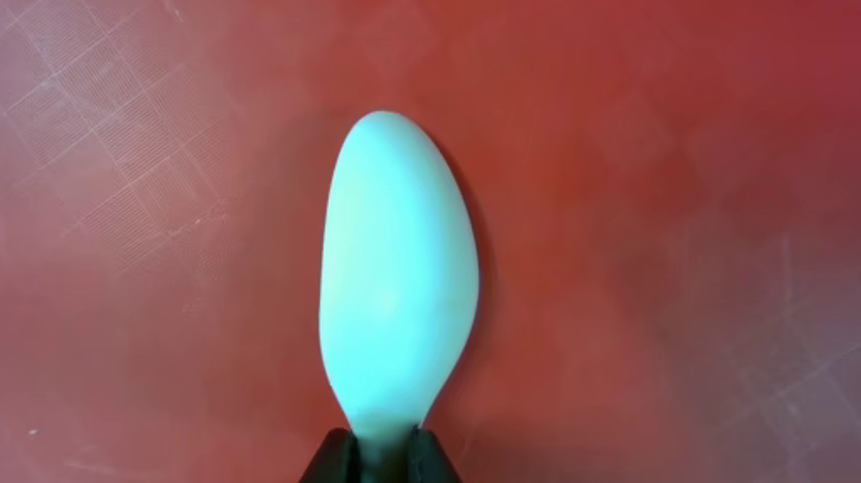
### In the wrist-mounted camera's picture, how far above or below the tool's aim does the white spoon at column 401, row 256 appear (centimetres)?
3.3 cm up.

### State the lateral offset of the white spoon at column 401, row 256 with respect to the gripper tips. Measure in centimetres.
0.4 cm right.

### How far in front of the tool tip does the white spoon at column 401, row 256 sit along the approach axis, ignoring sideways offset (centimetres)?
1.2 cm.

